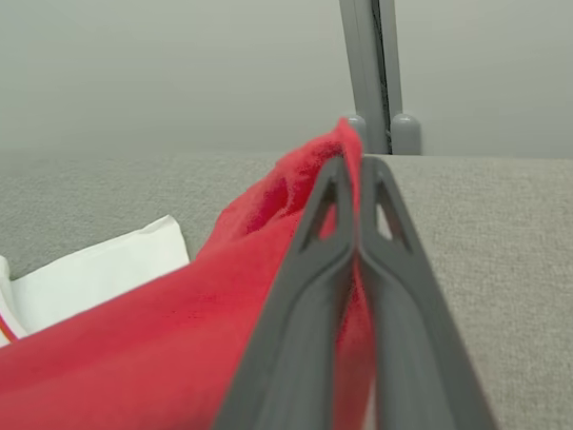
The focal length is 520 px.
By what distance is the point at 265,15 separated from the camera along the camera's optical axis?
61.0cm

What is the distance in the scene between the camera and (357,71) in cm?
61.9

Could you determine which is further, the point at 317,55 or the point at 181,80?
the point at 181,80

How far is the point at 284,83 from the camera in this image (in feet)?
2.18

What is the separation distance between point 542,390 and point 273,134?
0.56 m

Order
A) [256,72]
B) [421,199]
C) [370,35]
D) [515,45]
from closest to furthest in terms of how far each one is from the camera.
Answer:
[421,199] → [515,45] → [370,35] → [256,72]

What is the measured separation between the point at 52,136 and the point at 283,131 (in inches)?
16.13

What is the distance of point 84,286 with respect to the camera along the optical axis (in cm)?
30.7

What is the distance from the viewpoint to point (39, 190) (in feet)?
1.41

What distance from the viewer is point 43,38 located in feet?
2.49

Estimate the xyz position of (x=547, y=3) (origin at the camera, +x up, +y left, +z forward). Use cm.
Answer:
(22.1, -27.3, 48.6)

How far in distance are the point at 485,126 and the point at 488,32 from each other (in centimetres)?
12.5

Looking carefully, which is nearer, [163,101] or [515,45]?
[515,45]

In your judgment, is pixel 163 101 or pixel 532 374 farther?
pixel 163 101

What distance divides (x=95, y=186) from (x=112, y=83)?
15.87 inches

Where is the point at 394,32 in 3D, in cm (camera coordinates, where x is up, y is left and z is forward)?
(21.4, -12.4, 57.0)

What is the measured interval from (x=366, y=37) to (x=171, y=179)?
1.040ft

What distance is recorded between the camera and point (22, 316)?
29.5 centimetres

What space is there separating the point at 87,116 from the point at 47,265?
1.824 feet

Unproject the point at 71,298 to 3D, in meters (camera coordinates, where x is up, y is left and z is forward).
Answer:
(-0.043, 0.114, 0.300)

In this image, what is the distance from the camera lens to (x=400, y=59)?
23.19 inches

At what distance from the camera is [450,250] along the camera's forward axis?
11.03 inches

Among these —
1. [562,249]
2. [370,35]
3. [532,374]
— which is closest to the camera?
[532,374]
